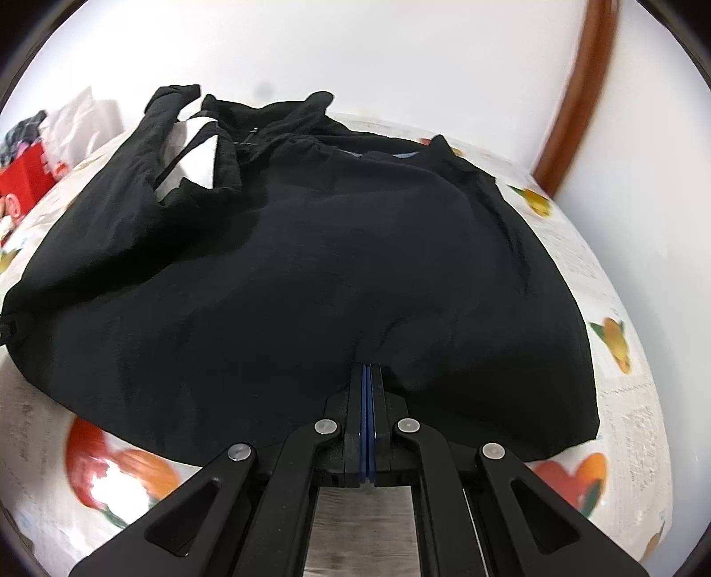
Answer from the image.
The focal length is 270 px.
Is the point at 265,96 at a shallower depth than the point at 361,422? No.
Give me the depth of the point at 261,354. 4.8 inches.
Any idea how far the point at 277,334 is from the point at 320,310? 0.9 inches.
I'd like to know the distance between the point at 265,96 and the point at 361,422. 23.6 inches.
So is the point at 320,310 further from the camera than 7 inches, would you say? No.
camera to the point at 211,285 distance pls 5.3 inches.
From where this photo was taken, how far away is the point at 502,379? 4.8 inches.
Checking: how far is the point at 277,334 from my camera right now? 5.0 inches.
